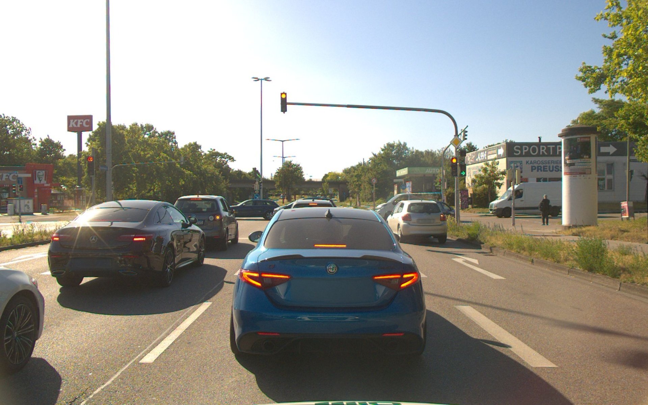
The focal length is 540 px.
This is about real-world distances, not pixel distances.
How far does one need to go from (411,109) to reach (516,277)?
14.7 meters

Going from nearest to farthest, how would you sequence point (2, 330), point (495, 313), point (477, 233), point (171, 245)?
point (2, 330), point (495, 313), point (171, 245), point (477, 233)

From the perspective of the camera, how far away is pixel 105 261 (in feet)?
27.7

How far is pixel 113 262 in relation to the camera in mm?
8331

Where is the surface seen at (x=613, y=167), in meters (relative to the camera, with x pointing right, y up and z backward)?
(29.15, 3.14, -55.90)

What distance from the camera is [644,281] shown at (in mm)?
9602

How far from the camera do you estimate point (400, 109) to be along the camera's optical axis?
24782 millimetres

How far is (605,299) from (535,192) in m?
35.2

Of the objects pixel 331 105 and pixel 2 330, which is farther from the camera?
pixel 331 105

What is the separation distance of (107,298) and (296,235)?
4483 mm

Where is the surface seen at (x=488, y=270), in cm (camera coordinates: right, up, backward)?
(359, -153, -1228)

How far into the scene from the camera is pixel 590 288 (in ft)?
32.4

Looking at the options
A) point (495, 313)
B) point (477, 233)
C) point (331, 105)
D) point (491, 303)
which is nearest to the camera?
point (495, 313)

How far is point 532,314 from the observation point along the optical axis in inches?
298

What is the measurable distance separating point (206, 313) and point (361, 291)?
11.0 feet

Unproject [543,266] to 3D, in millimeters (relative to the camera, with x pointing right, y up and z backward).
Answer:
(5234, -1555, -13300)

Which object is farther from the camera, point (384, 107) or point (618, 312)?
point (384, 107)

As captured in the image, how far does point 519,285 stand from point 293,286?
22.4ft

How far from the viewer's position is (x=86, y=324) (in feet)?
21.8

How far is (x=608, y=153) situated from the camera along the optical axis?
183 feet

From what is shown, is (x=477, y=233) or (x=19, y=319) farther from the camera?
(x=477, y=233)

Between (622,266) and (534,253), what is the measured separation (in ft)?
11.0

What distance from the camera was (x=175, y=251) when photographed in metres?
9.83
